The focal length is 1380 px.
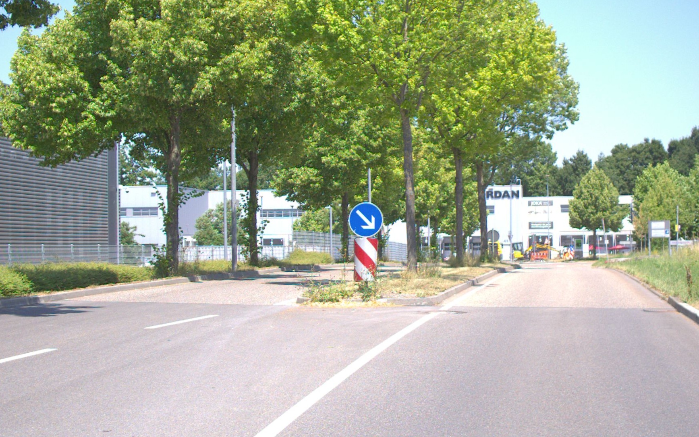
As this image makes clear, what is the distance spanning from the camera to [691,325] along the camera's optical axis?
19.0 metres

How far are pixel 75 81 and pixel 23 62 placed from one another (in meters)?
1.60

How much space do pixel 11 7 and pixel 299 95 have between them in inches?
605

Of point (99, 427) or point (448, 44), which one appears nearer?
point (99, 427)

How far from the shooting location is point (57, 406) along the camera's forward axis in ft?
32.6

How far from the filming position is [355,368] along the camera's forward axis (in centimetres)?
1287

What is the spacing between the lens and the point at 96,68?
34.1 metres

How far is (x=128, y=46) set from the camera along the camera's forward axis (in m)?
31.0

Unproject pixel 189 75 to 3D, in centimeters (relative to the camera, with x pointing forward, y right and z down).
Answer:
(3093, -358, -319)

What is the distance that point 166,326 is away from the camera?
1752 cm

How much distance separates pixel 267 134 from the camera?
4159 centimetres

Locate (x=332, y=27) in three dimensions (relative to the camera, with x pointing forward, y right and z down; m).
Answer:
(28.99, -0.37, -3.99)

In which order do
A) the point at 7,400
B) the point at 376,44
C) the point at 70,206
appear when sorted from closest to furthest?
the point at 7,400 → the point at 376,44 → the point at 70,206

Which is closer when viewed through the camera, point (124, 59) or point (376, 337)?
point (376, 337)

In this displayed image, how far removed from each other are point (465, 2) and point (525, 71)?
477 inches

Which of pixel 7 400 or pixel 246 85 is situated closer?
pixel 7 400

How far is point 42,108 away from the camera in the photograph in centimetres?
3336

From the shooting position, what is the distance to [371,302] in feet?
75.6

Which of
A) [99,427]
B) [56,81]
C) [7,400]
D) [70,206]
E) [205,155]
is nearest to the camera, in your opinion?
[99,427]

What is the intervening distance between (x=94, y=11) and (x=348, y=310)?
14.3 metres

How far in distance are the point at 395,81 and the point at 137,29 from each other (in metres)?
5.88

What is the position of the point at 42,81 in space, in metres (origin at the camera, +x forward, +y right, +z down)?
(32.41, -7.22, -3.21)

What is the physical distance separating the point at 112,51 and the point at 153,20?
2747mm
